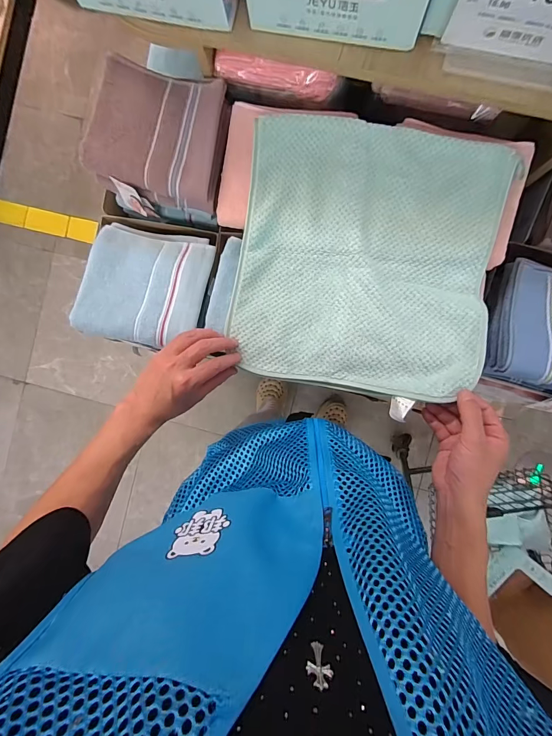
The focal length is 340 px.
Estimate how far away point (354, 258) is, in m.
0.434
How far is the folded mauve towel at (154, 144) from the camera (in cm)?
50.0
